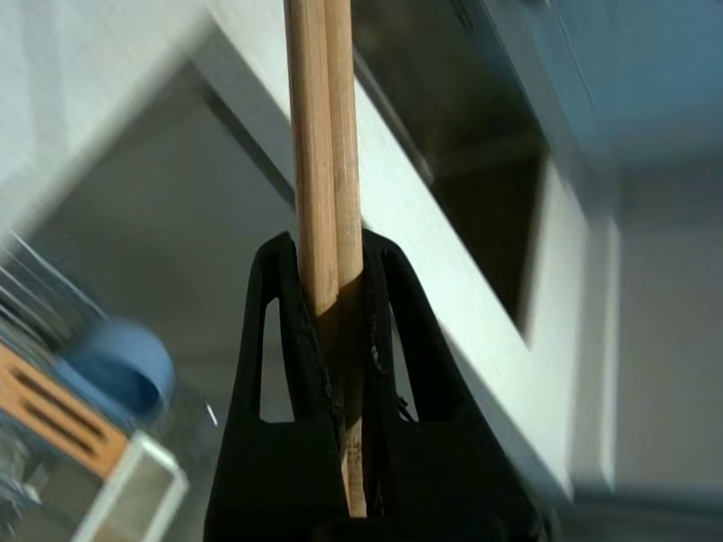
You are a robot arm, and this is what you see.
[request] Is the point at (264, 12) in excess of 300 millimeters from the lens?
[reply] yes
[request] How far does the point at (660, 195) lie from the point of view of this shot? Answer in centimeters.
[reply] Its depth is about 91 centimeters.
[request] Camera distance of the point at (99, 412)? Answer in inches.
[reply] Its depth is about 20 inches.
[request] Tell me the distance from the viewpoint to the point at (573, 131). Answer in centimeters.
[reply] Looks like 101 centimeters.
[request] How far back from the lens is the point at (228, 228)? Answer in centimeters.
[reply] Looks like 53 centimeters.
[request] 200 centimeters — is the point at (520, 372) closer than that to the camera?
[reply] yes
